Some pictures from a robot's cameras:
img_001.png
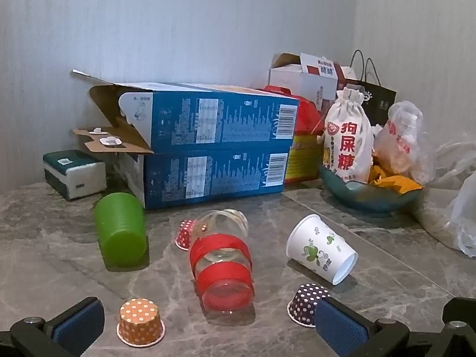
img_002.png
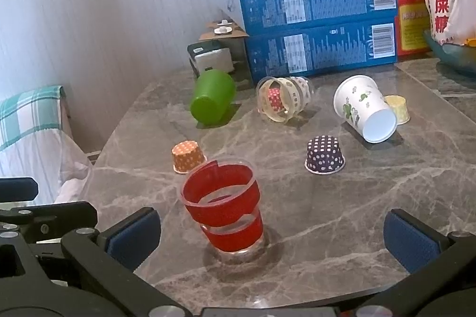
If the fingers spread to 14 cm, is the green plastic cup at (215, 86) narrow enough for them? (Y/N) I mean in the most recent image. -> Y
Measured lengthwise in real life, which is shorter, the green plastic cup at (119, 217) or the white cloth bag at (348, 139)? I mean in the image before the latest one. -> the green plastic cup
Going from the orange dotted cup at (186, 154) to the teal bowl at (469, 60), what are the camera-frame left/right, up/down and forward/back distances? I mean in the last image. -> right: 44.5 cm; up: 14.8 cm; forward: 7.1 cm
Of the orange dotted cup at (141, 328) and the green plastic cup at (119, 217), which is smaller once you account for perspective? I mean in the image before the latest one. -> the orange dotted cup
